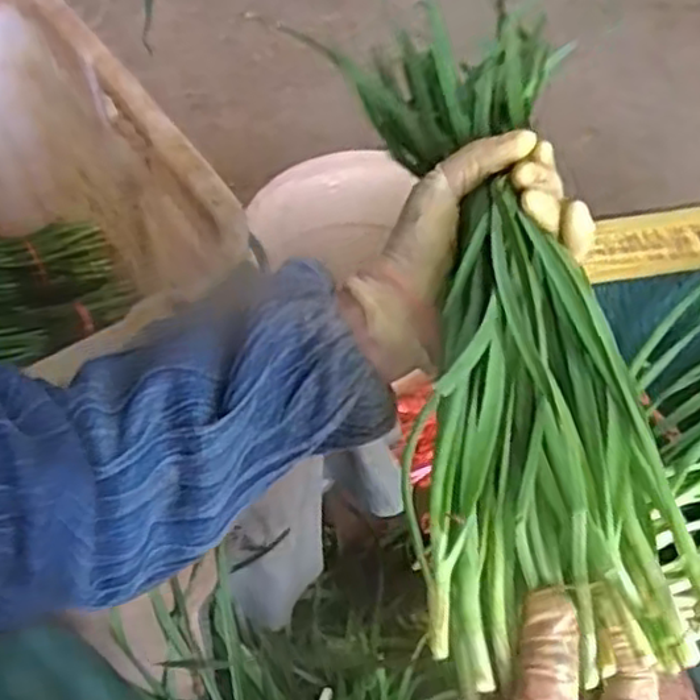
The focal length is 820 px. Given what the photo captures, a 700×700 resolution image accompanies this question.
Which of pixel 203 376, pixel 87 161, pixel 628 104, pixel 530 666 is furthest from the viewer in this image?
pixel 628 104

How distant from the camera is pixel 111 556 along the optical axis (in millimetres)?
381

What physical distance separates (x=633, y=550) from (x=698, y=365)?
380 mm

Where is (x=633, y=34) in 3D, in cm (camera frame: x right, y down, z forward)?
(46.8, -51.5, 153.7)

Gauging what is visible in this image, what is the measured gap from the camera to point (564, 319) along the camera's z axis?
381 millimetres

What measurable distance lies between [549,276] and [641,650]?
17.3 centimetres

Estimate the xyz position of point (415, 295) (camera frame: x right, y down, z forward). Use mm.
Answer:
(30, -23, 409)

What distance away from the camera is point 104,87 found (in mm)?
757

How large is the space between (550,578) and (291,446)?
0.453ft

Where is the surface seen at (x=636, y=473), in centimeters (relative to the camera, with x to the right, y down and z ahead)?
(11.1, 5.1, 32.9)

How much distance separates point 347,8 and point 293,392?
122.0cm

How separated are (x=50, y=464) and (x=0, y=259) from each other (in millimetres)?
655

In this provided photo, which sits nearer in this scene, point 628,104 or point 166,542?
point 166,542

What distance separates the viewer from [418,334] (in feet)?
1.35

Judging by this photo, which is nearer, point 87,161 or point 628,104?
point 87,161

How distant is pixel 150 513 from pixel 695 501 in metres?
0.38

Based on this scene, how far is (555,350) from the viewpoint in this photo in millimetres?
370

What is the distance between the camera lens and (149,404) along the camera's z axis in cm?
38.1

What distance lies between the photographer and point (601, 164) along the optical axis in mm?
1321

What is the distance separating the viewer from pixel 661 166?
1352 mm

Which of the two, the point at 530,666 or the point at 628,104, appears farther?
the point at 628,104

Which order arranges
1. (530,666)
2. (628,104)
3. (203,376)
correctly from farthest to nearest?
(628,104) > (203,376) > (530,666)

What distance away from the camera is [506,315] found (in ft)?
1.21
